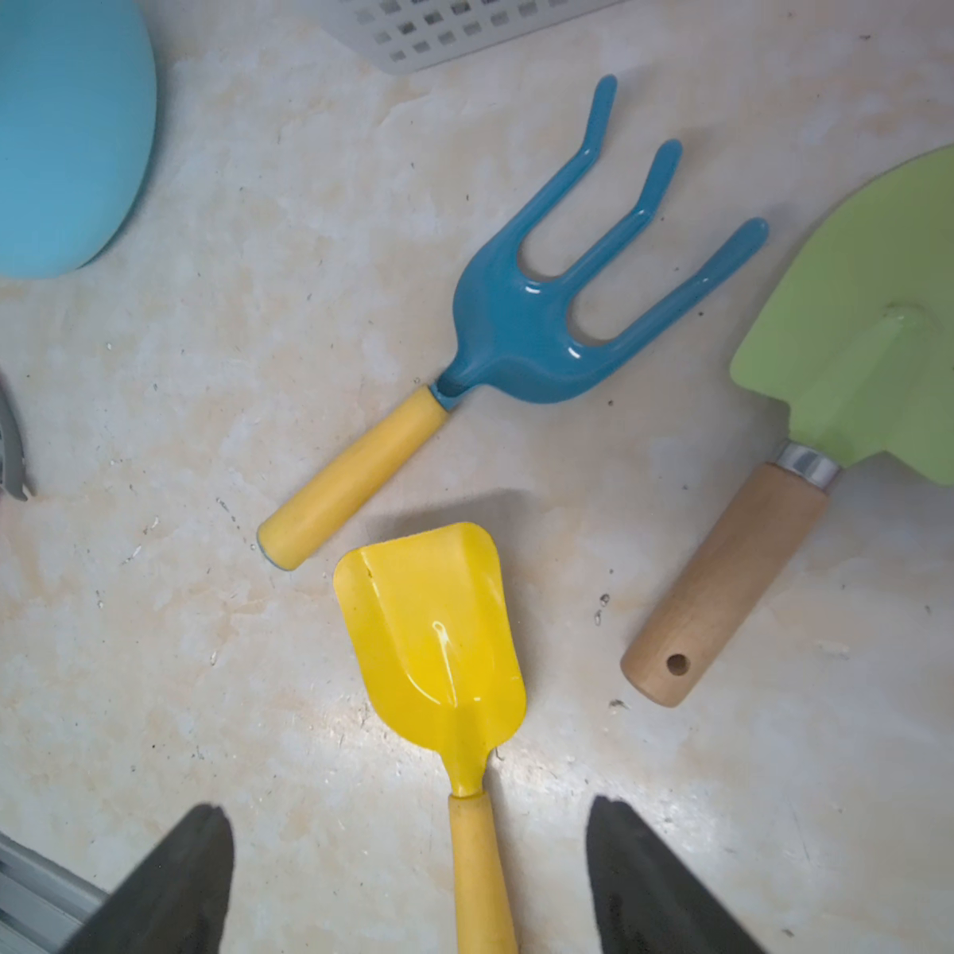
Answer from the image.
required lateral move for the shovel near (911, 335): Right.
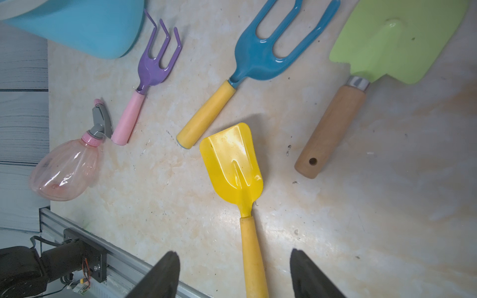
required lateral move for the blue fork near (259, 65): Right.
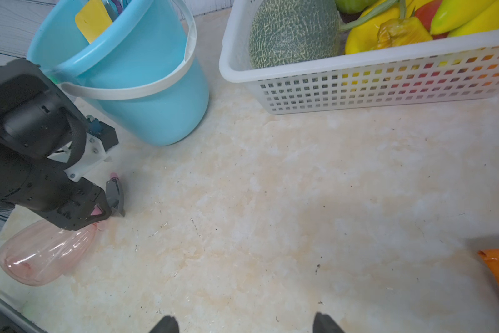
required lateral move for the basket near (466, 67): Right.
